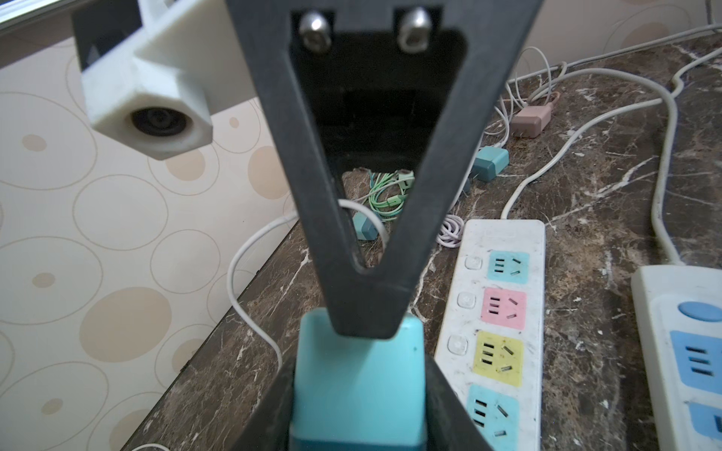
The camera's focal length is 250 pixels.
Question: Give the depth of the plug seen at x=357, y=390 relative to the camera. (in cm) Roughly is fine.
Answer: 7

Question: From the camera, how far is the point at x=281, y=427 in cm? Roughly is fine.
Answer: 7

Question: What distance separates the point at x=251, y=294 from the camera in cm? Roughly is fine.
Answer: 46

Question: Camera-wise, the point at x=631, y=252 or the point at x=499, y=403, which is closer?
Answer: point at x=499, y=403

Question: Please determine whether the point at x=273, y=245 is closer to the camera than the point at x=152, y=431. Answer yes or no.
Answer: no

